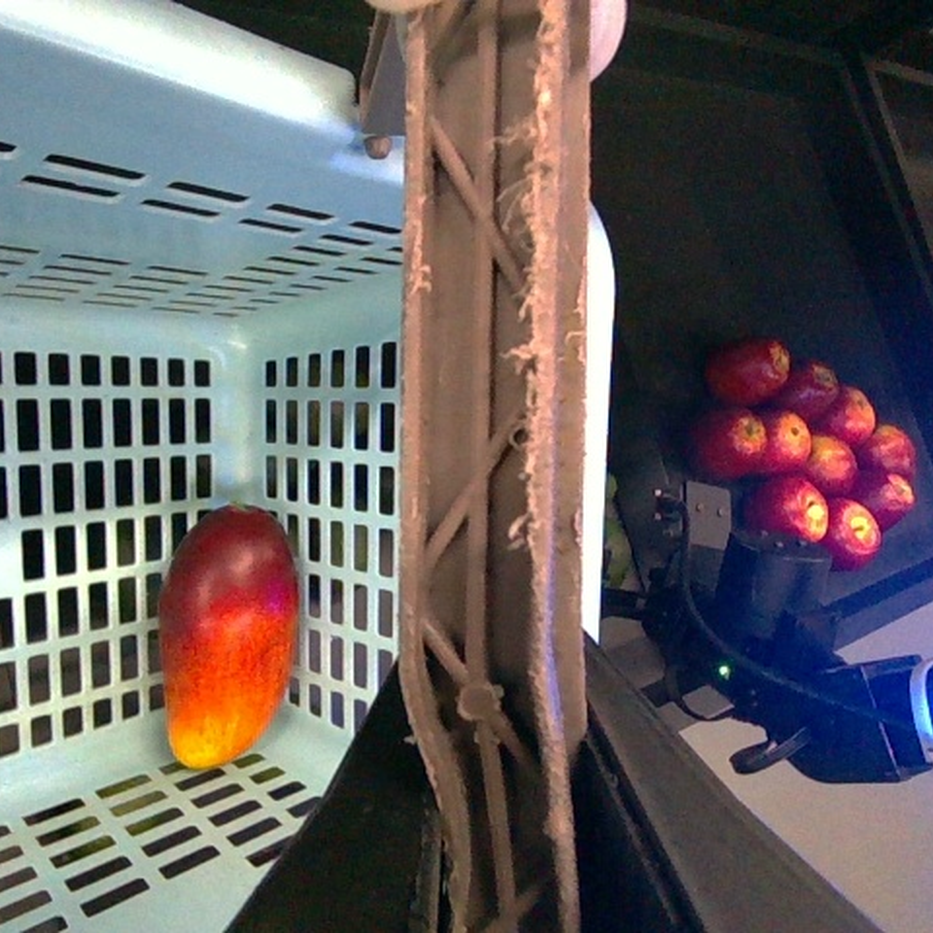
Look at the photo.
the mango actual length ... 11.4 cm.
the handle distance from viewpoint ... 7.3 cm.
the mango aperture needed ... 5.9 cm.
depth at the mango ... 33.0 cm.
